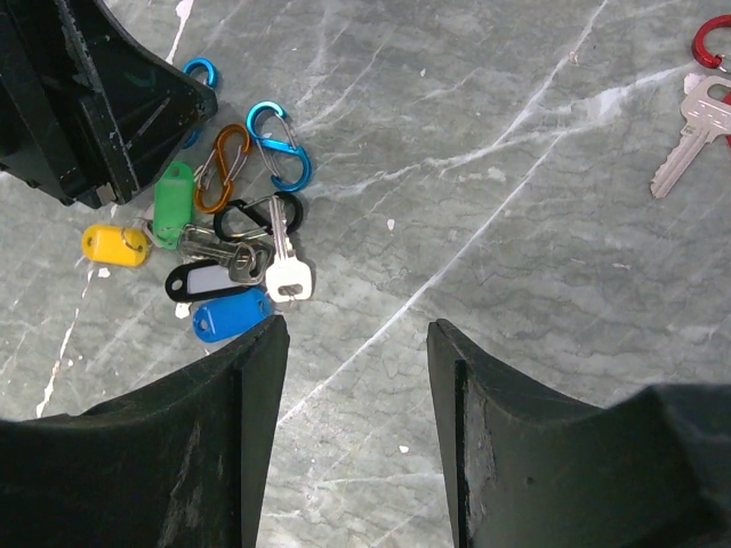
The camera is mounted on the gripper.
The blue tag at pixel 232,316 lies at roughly 23.5 cm from the camera.
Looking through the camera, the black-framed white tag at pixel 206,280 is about 23.5 cm away.
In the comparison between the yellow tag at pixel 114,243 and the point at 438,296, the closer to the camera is the point at 438,296.
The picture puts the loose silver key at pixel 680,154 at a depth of 18.5 cm.
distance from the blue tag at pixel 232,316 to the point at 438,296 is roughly 10.7 cm
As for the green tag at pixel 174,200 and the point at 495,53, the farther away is the green tag at pixel 174,200.
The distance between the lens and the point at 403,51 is 22.1 cm.
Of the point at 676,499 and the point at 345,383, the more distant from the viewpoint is the point at 345,383.
